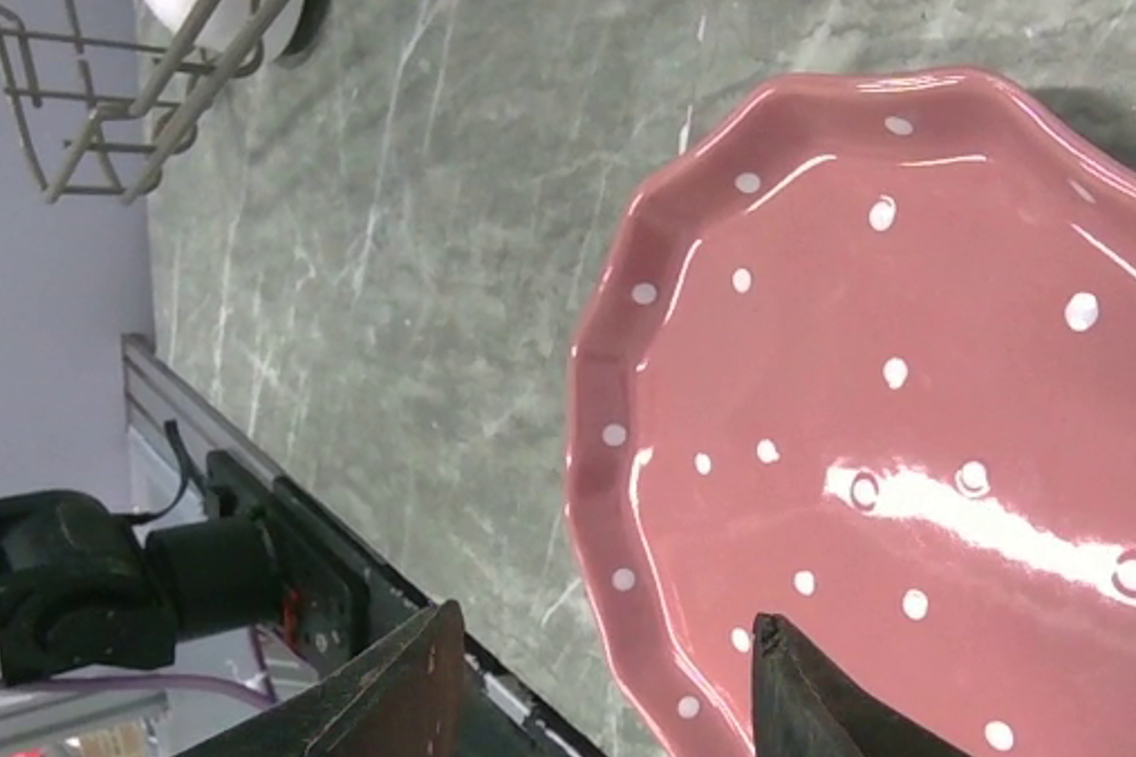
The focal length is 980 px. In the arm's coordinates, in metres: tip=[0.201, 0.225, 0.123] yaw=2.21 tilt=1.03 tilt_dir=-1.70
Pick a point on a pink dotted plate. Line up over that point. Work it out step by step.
Pink dotted plate: at (951, 422)
Where the gripper would land: (973, 523)
Offset right in the picture: about -0.007 m
Offset up in the picture: about 0.022 m
Picture right, in the arm's axes = (cos(yaw), sin(yaw)) = (cos(2.21), sin(2.21)) = (-0.597, 0.803)
Picture up, in the arm's axes = (-sin(yaw), cos(yaw)) = (-0.803, -0.597)
Move = offset right * picture right + offset up * picture up = -0.007 * (-0.597, 0.803) + 0.022 * (-0.803, -0.597) = (-0.013, -0.019) m
Target = tip + move = (0.201, 0.225) + (-0.013, -0.019) = (0.188, 0.206) m
Distance to move = sqrt((-0.013)^2 + (-0.019)^2) = 0.023 m
Lined up already (within 0.02 m)? 0.023 >= 0.02, so no
